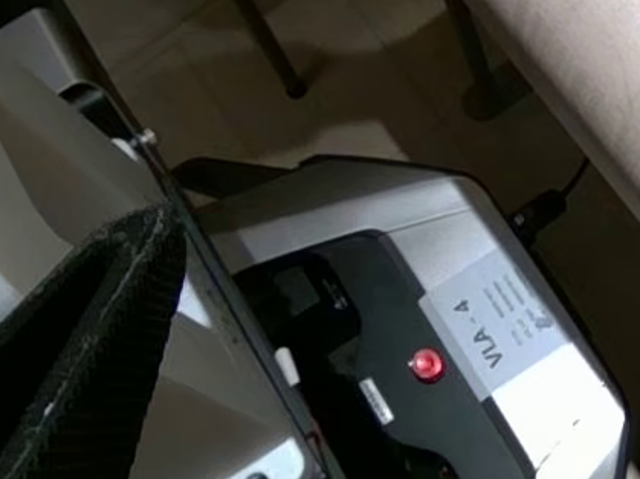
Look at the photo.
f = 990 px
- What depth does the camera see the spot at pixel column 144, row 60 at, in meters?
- Estimated at 1.328 meters.
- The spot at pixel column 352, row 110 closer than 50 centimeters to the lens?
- No.
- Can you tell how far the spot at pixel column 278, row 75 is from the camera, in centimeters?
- Around 124.8 centimeters.
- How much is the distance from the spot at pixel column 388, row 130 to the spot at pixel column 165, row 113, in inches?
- Close to 11.7 inches.
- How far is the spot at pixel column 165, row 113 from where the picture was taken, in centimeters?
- It's about 129.3 centimeters away.
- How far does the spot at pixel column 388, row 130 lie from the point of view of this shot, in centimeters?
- Depth: 117.7 centimeters.
